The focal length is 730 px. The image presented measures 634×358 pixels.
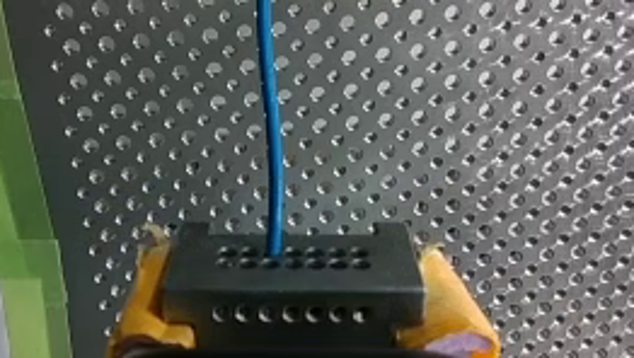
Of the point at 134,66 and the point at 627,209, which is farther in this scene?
the point at 627,209

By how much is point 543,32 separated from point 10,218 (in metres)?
0.341

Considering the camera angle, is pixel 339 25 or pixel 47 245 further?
pixel 47 245

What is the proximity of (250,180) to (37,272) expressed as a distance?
0.496 feet

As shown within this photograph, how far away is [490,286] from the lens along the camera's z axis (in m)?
0.491

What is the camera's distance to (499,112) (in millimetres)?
446

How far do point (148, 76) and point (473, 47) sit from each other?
191 mm

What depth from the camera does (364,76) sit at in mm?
436

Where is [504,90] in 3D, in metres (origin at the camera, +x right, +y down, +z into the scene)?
(0.113, -0.053, 0.446)

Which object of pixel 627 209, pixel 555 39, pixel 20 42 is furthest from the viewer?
pixel 627 209

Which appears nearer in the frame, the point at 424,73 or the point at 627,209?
the point at 424,73

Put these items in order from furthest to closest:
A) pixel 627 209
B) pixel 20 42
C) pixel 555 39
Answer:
pixel 627 209 > pixel 555 39 > pixel 20 42

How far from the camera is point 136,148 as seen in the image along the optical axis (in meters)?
0.438

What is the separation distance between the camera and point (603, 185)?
18.45 inches

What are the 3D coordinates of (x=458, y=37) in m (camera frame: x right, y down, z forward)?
(0.082, -0.082, 0.428)

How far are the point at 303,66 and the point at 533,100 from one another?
140 millimetres

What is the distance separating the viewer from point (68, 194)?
0.445 meters

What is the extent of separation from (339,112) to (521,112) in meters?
0.110

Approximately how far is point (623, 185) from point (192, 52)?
0.280 m

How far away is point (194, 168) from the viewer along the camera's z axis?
44.9 centimetres

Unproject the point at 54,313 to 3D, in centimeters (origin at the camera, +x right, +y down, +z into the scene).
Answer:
(-17.3, 8.9, 47.4)

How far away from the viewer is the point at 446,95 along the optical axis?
17.32 inches

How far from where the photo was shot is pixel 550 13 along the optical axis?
0.428 meters
